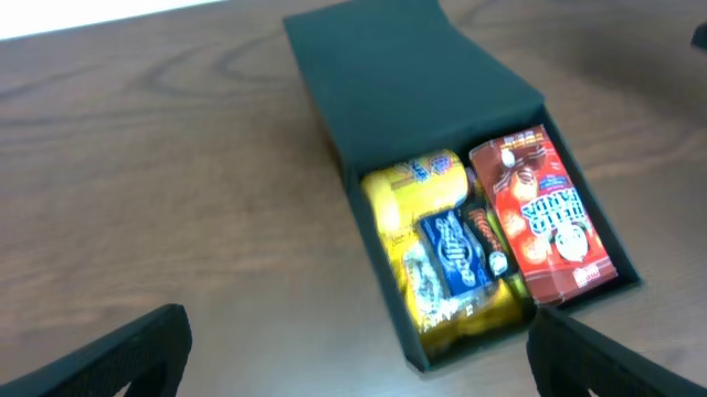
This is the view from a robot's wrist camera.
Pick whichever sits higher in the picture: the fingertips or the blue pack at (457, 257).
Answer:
The blue pack at (457, 257)
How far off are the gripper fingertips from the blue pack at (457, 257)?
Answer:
About 236 millimeters
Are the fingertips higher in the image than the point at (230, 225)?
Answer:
No
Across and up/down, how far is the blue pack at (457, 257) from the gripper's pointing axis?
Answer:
89 millimeters to the right, then 111 millimeters down
